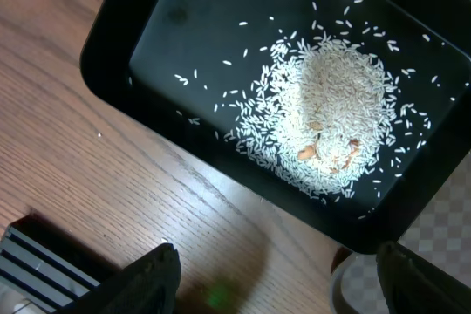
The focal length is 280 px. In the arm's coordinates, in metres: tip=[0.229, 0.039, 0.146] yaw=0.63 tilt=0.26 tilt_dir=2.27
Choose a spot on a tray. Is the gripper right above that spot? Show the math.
Tray: at (174, 37)
Where the gripper would land: (278, 162)
Offset right in the image ~ -0.087 m
Offset up in the image ~ 0.102 m
Image right, in the arm's axes = (cos(yaw), sin(yaw)) = (cos(0.63), sin(0.63)) = (0.808, 0.589)
Image up, in the arm's axes = (-sin(yaw), cos(yaw)) = (-0.589, 0.808)
Move = offset right * image right + offset up * image up = -0.087 * (0.808, 0.589) + 0.102 * (-0.589, 0.808) = (-0.130, 0.031) m
Target = tip + move = (0.229, 0.039) + (-0.130, 0.031) = (0.099, 0.070) m
Distance to move = sqrt((-0.130)**2 + 0.031**2) = 0.134 m
Lined up (within 0.02 m)? 0.134 >= 0.02, so no
